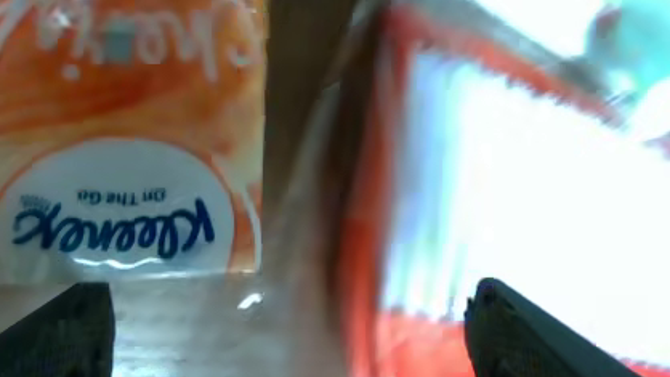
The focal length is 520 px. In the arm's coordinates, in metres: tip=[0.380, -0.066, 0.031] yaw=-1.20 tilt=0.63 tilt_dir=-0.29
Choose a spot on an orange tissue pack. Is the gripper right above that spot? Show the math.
Orange tissue pack: pixel (88, 74)
Going straight down, the gripper lands at: (237, 267)
Gap right in the image ≈ -0.035 m
Gap up in the image ≈ 0.039 m
Image right, in the arm's axes = (cos(yaw), sin(yaw)) = (cos(-1.20), sin(-1.20)) = (0.362, -0.932)
Image up, in the arm's axes = (-sin(yaw), cos(yaw)) = (0.932, 0.362)
Move = gap right · image right + gap up · image up = -0.035 · (0.362, -0.932) + 0.039 · (0.932, 0.362) = (0.024, 0.047) m
Target = tip + move = (0.380, -0.066) + (0.024, 0.047) = (0.404, -0.019) m
Distance to move = √(0.024² + 0.047²) = 0.053 m
Lined up (within 0.02 m)? 0.053 ≥ 0.02, so no
